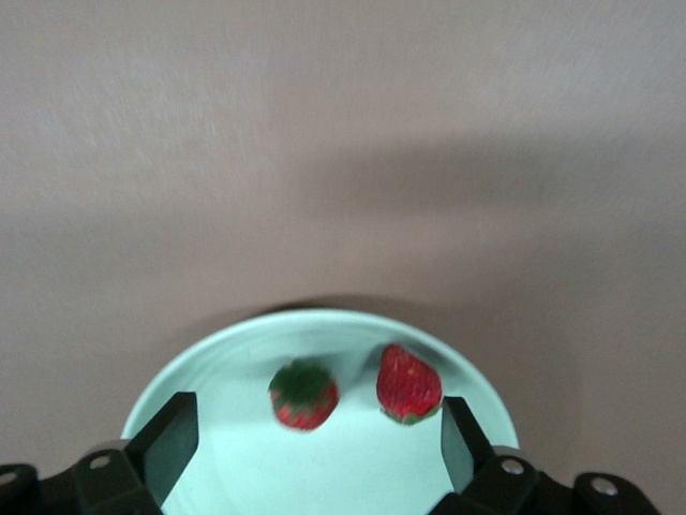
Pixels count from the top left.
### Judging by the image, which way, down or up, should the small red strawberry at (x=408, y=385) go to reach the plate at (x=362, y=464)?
Down

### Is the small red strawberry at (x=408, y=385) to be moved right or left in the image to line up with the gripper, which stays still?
Left

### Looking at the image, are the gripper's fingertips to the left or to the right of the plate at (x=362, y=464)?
Left

